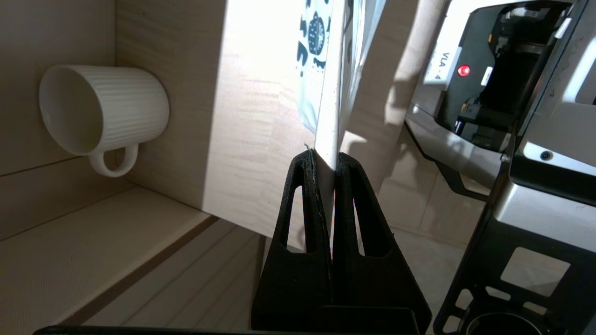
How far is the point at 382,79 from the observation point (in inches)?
11.45

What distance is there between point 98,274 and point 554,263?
53.8cm

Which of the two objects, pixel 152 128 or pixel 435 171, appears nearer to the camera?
pixel 152 128

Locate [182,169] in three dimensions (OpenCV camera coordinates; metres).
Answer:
(-0.156, -0.003, 0.401)

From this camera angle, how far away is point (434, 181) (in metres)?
1.057

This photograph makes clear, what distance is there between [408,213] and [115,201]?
975 mm

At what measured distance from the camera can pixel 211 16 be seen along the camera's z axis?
0.327 m

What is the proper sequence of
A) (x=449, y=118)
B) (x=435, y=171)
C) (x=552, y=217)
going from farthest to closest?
1. (x=435, y=171)
2. (x=449, y=118)
3. (x=552, y=217)

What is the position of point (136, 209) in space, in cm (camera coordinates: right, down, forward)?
(-22.1, 5.2, 40.4)

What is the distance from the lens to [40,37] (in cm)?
30.1

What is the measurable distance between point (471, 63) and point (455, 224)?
2.013 ft

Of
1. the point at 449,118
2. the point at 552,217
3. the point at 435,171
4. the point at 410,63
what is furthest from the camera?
the point at 435,171

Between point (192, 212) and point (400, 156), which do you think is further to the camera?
point (400, 156)

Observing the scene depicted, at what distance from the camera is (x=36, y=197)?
33.8 centimetres

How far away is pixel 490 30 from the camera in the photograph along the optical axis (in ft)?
2.217

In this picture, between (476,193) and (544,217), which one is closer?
(544,217)

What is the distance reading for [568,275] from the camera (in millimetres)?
376

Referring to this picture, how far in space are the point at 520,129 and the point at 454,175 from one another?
1.543ft

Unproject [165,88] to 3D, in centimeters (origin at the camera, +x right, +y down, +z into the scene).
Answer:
(-16.5, -10.3, 37.1)

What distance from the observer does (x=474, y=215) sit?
1062mm

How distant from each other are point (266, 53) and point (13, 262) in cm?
33.9

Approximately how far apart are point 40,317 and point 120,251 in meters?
0.094

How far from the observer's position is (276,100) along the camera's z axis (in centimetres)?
33.0
